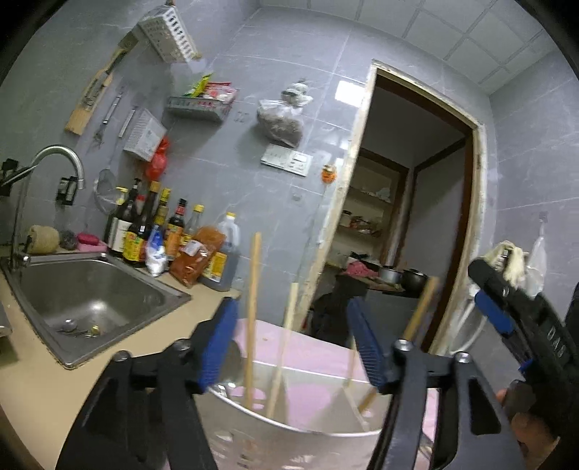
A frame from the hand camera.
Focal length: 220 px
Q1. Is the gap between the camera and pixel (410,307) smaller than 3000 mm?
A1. Yes

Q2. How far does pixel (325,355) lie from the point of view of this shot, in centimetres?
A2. 44.1 cm

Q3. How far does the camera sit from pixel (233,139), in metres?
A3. 0.764 m

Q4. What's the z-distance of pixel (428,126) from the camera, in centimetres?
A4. 141.1 cm

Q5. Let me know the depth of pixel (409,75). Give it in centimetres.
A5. 78.3 cm

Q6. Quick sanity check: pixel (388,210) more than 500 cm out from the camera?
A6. No

